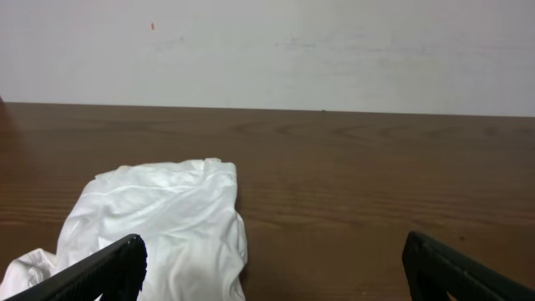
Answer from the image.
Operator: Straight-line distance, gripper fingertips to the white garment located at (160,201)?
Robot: 21.7 centimeters.
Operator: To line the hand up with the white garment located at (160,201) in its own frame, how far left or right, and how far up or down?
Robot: Left: 11.2 centimeters and down: 9.8 centimeters.
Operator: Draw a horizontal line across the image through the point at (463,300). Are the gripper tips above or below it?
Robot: Above.
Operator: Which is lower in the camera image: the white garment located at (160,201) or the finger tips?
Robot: The finger tips.
